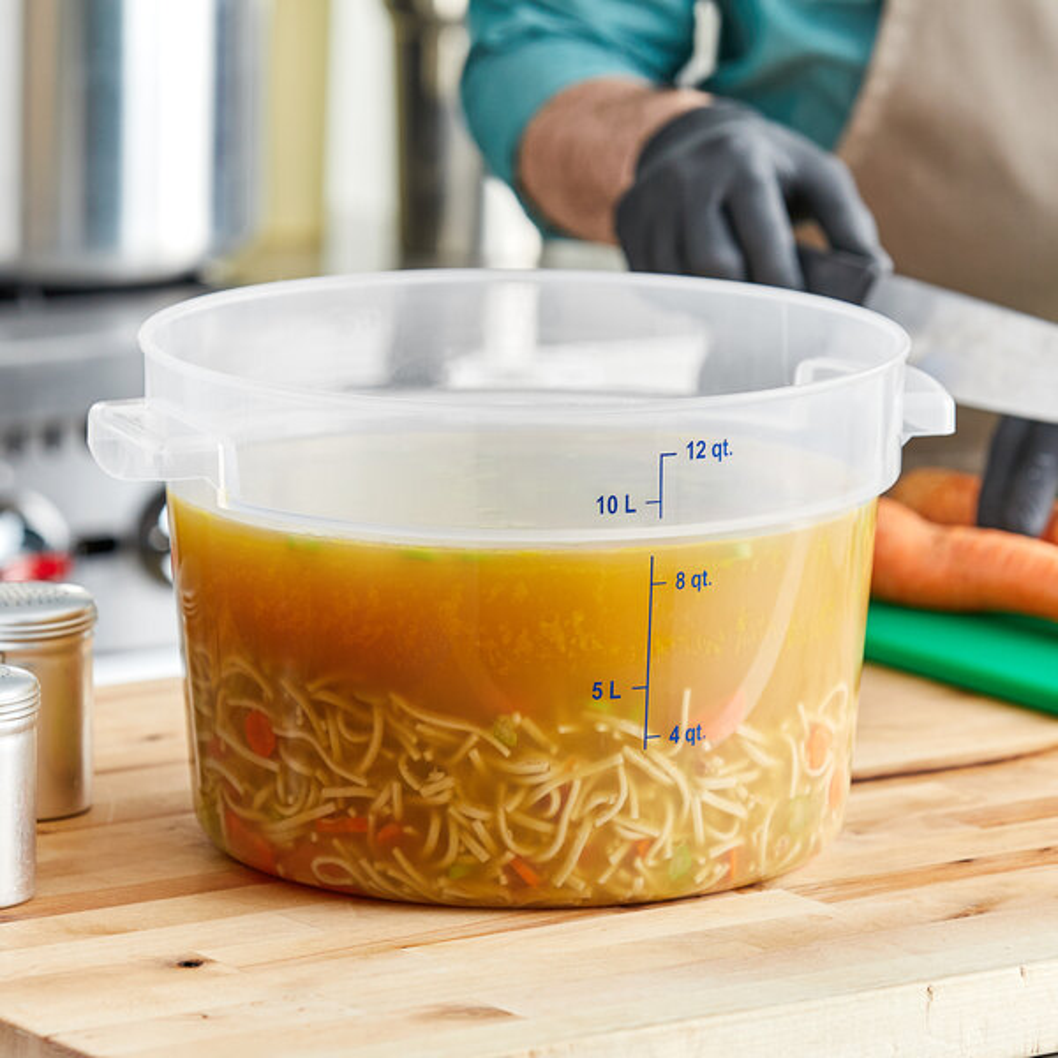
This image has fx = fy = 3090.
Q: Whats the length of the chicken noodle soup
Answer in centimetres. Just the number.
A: 25.6
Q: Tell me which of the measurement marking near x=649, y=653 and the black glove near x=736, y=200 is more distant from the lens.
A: black glove
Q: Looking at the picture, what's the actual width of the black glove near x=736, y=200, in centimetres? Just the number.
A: 9.6
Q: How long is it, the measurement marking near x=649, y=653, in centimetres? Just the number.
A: 7.4
